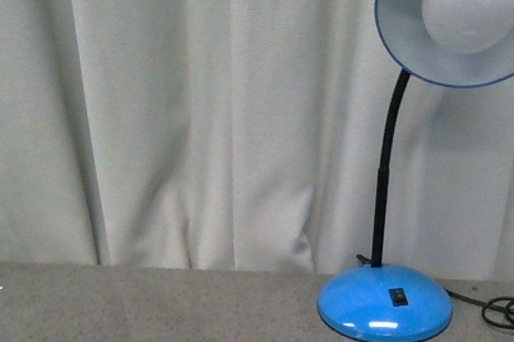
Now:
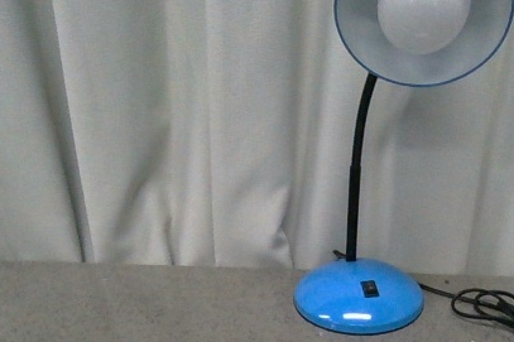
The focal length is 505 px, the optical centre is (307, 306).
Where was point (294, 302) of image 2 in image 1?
[318, 309]
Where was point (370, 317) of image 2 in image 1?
[397, 326]
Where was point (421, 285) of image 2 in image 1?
[449, 293]
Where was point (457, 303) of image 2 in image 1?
[488, 312]
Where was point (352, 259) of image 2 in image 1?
[378, 264]
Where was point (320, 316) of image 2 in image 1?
[345, 324]
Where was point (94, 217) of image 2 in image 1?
[110, 219]
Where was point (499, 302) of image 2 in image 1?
out of view
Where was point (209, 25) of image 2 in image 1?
[233, 21]
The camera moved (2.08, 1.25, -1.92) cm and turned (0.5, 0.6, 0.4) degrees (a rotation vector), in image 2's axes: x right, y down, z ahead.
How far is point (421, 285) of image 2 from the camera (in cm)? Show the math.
Match in image 1: (449, 293)
Lens distortion: small
Corrected for the turn = (449, 293) rotated by (-0.5, -0.6, -0.4) degrees = (443, 296)
Parallax in x = 443 - 421 = 22 px
Pixels from centre = 443 - 307 = 136 px
Depth = (focal length · move right - pixels from centre · move ahead) / parallax = (505 · 2.08 - 136 · (-1.92)) / 22 = (1050.4 - (-261.12)) / 22 = 1311.52 / 22 = 59.6 cm
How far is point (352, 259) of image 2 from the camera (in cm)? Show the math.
Match in image 1: (378, 264)
Lens distortion: small
Corrected for the turn = (378, 264) rotated by (-0.5, -0.6, -0.4) degrees = (372, 268)
Parallax in x = 372 - 352 = 20 px
Pixels from centre = 372 - 307 = 65 px
Depth = (focal length · move right - pixels from centre · move ahead) / parallax = (505 · 2.08 - 65 · (-1.92)) / 20 = (1050.4 - (-124.8)) / 20 = 1175.2 / 20 = 58.8 cm
